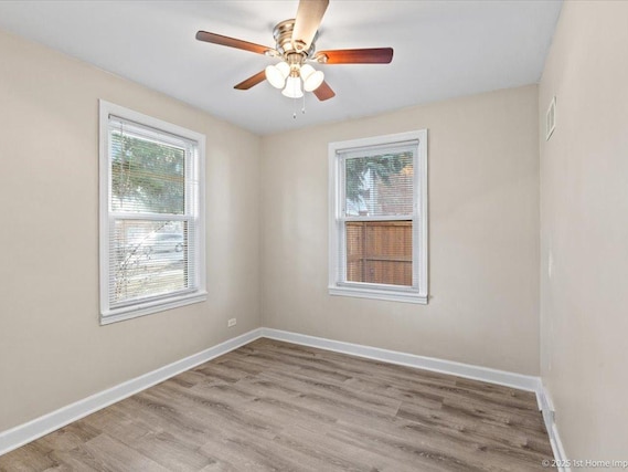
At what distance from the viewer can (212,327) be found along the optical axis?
11.6 ft

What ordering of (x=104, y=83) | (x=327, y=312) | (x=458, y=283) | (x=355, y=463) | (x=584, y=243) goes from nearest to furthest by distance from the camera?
(x=584, y=243), (x=355, y=463), (x=104, y=83), (x=458, y=283), (x=327, y=312)

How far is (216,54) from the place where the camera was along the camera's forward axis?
2316 mm

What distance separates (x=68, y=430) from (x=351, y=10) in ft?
10.6

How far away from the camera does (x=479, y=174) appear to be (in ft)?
9.78

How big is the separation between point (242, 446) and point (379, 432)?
0.91 meters

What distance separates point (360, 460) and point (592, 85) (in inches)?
86.6

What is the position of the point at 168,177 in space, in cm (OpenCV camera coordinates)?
(-139, -55, 308)

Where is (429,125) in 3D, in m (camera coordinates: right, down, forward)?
(1.12, -1.07, 3.20)

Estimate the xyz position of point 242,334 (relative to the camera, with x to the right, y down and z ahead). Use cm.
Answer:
(-86, 118, 391)

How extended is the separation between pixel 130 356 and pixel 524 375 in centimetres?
334

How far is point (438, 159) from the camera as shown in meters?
3.16

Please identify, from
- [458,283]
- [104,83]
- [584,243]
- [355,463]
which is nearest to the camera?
[584,243]

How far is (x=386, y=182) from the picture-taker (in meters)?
3.49

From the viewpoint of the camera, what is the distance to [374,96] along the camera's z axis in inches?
119

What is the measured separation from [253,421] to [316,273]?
1.81 meters

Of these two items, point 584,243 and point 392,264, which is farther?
point 392,264

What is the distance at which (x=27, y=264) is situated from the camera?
2.09 meters

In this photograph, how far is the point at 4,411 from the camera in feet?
6.51

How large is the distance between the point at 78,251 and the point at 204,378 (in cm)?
154

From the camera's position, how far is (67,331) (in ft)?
7.54

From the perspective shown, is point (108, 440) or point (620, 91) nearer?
point (620, 91)

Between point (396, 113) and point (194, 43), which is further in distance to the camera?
point (396, 113)
